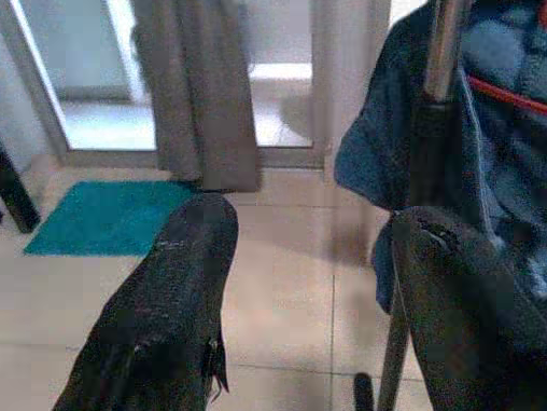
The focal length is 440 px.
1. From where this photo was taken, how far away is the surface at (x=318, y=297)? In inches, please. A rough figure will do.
41 in
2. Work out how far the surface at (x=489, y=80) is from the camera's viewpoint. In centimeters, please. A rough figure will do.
30 cm
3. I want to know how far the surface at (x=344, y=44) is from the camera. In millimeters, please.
1111 mm
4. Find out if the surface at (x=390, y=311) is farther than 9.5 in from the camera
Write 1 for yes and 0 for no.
1
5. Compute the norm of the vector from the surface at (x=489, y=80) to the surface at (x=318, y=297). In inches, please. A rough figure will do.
31 in
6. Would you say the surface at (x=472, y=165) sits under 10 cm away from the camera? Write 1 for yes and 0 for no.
0
